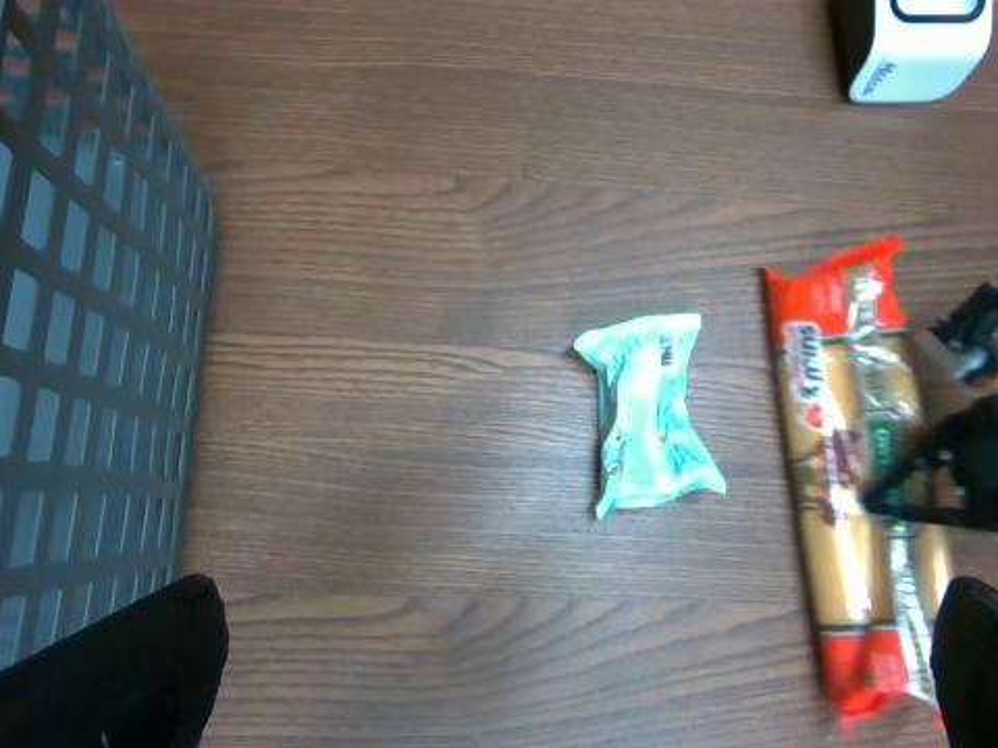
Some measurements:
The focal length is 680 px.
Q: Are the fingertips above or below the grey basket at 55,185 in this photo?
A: below
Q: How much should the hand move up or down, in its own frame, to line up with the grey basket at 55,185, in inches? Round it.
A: up: 1 inch
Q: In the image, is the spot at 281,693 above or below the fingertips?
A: below
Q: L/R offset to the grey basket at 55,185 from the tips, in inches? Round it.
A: left: 8 inches
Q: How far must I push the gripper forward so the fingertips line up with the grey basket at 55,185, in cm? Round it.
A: 19 centimeters
